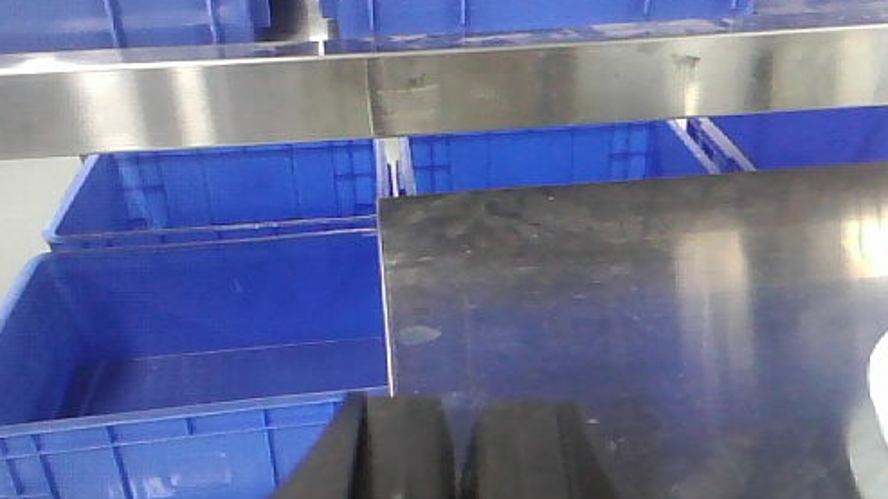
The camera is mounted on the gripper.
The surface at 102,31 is 11 centimetres above the tabletop.
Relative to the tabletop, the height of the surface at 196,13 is 12 centimetres.
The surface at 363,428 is 21 centimetres above the tabletop.
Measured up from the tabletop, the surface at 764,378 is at 0 centimetres.
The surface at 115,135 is 6 centimetres above the tabletop.
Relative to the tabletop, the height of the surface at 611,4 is 10 centimetres.
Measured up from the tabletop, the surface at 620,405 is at 0 centimetres.
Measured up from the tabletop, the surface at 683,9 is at 10 centimetres.
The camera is 28 centimetres above the tabletop.
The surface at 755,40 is 9 centimetres above the tabletop.
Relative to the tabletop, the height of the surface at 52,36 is 11 centimetres.
